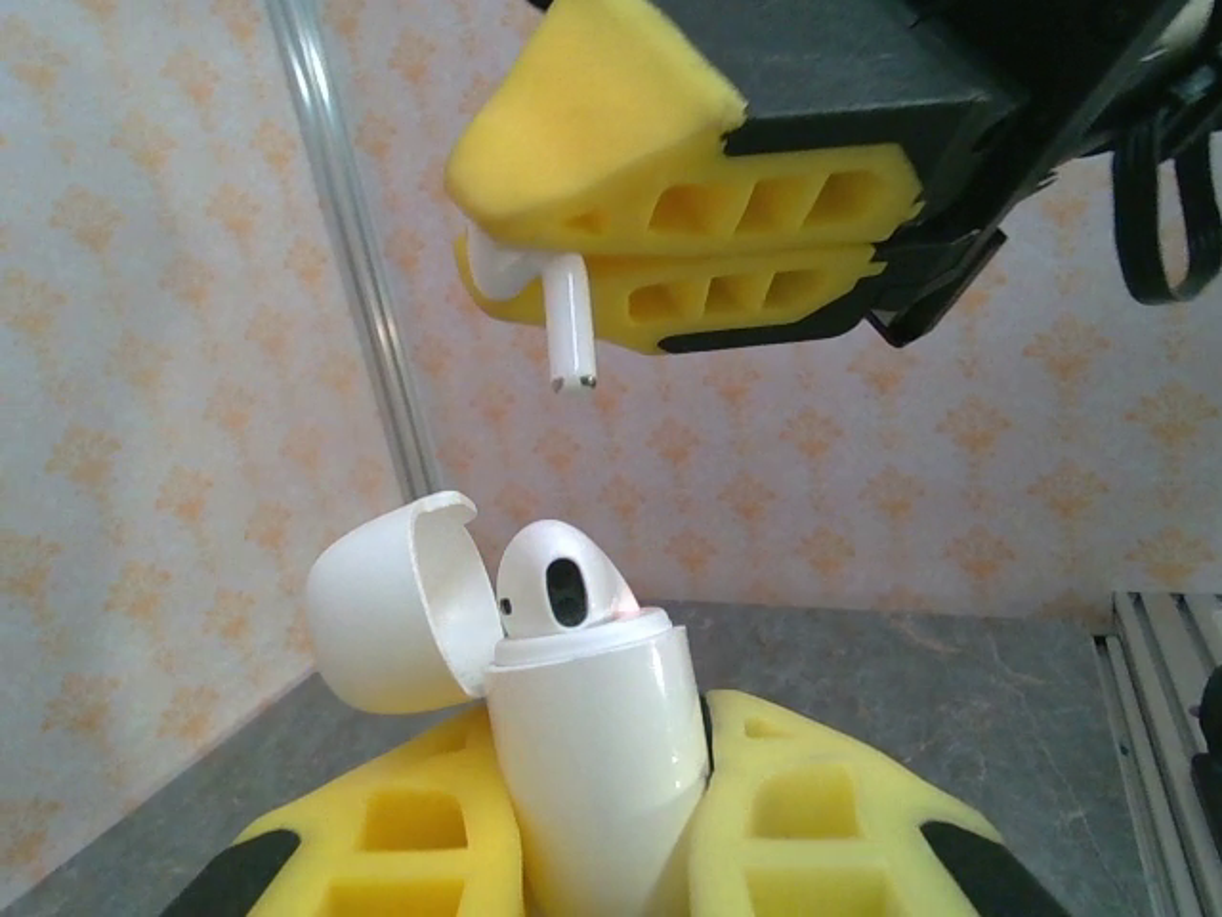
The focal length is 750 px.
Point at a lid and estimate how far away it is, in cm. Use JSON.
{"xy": [401, 600], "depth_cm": 6.8}
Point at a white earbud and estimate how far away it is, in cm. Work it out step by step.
Pixel: (558, 583)
Endpoints: (497, 589), (613, 563)
Size in the image = √((613 − 497)² + (589 − 563)²) = 119 px
True size ≈ 1.2 cm
Depth = focal length × true size / size in the image = 750 × 1.2 / 119 = 7.6 cm
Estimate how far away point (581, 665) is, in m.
0.065
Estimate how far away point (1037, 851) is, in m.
0.422
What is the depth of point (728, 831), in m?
0.060
